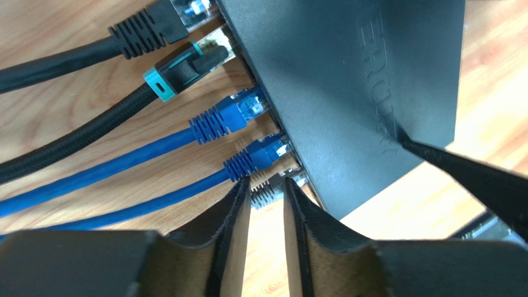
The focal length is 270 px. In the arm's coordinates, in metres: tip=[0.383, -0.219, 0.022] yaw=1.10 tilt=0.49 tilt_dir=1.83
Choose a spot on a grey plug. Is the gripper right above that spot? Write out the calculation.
Grey plug: at (267, 193)
Where the gripper would land: (266, 185)
Offset right in the picture ≈ 0.000 m
Offset up in the picture ≈ -0.004 m
Picture right, in the arm's axes = (cos(yaw), sin(yaw)) = (cos(1.10), sin(1.10)) = (0.454, 0.891)
Picture up, in the arm's axes = (-sin(yaw), cos(yaw)) = (-0.891, 0.454)
Move = offset right · picture right + offset up · picture up = 0.000 · (0.454, 0.891) + (-0.004) · (-0.891, 0.454) = (0.004, -0.002) m
Target = tip + move = (0.383, -0.219) + (0.004, -0.002) = (0.387, -0.221) m
Distance to move = √(0.004² + (-0.002)²) = 0.004 m
Lined up (within 0.02 m)? 0.004 < 0.02, so yes
